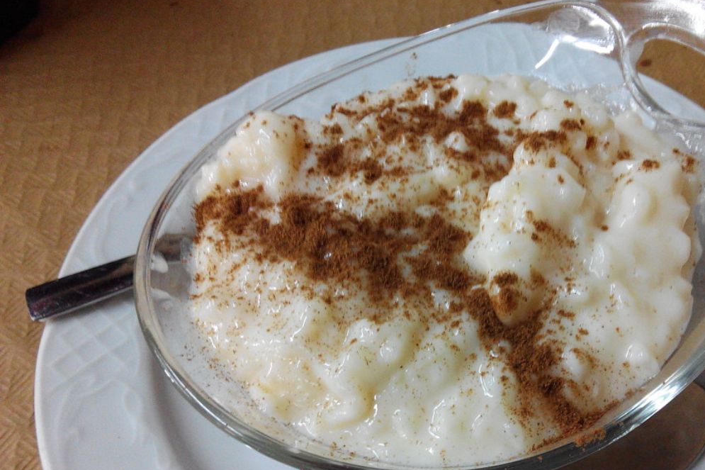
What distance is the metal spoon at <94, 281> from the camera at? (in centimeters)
approximately 21.4 cm
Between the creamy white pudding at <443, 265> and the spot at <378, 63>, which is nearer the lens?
the creamy white pudding at <443, 265>
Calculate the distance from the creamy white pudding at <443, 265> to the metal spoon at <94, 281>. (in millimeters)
approximately 87 mm
